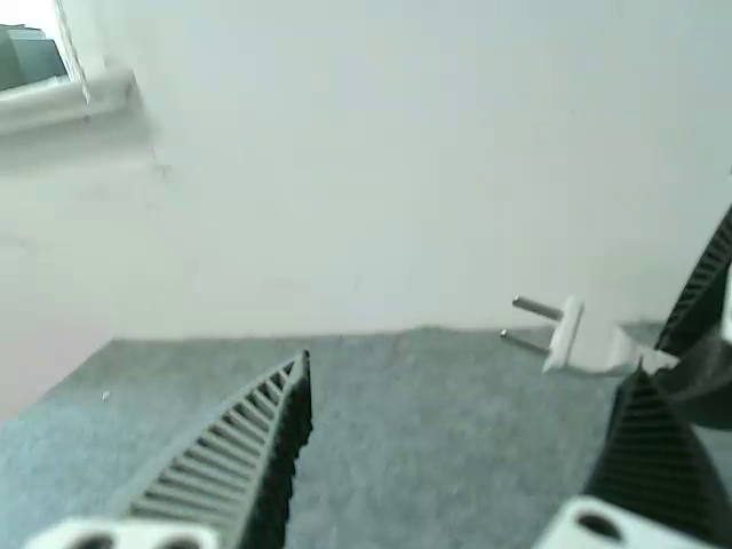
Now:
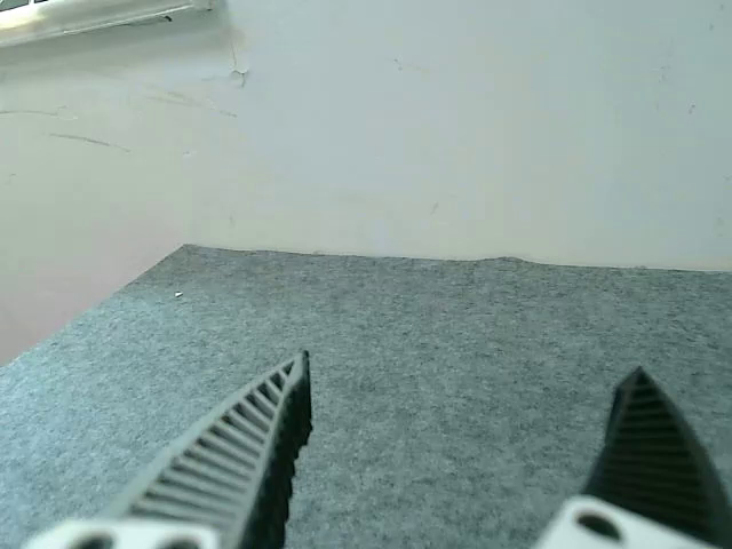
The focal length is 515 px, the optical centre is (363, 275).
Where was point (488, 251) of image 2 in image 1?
[415, 322]
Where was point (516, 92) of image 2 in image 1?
[422, 178]
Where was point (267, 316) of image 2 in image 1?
[199, 411]
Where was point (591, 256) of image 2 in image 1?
[508, 320]
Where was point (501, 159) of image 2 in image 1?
[416, 238]
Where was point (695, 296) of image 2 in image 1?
hidden
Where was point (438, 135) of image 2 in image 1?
[356, 219]
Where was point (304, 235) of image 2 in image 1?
[236, 319]
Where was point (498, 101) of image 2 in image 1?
[406, 186]
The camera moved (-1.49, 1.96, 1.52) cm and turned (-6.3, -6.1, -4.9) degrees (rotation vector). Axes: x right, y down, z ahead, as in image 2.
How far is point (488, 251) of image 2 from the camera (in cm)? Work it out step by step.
In image 1: (415, 322)
Lens distortion: small
Without the rotation = (415, 322) rotated by (6.3, 6.1, 4.9) degrees = (469, 272)
Shift in y = 272 - 251 = 21 px
Pixels from centre = 272 - 275 = -3 px
Depth = (focal length * move down - pixels from centre * move ahead) / shift = (515 * 1.96 - (-3) * 1.52) / 21 = (1009.4 - (-4.56)) / 21 = 1013.96 / 21 = 48.3 cm
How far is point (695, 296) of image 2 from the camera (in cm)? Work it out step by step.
In image 1: hidden, so can't triangulate
Depth by eye ≈ 38.3 cm
